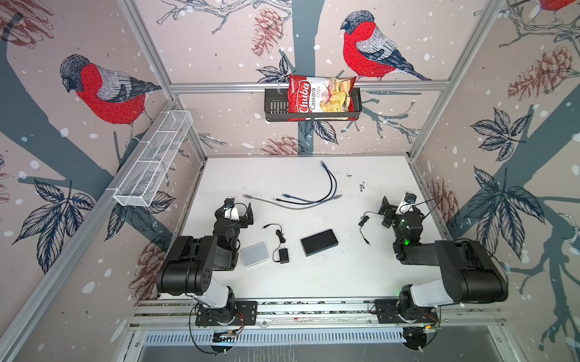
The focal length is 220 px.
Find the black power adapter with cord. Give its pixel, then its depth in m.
(283, 252), 0.866 m
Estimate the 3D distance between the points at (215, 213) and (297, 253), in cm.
35.7
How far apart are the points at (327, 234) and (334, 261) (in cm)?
10.8
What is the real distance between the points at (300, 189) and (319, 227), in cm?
22.2
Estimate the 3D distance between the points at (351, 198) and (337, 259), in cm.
30.8
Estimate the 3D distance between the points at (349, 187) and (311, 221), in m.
0.281
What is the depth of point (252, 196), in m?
1.071
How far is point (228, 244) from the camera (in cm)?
71.0
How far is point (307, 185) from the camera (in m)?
1.101
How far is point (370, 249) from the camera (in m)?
0.900
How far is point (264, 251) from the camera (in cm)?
86.9
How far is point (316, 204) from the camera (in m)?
1.034
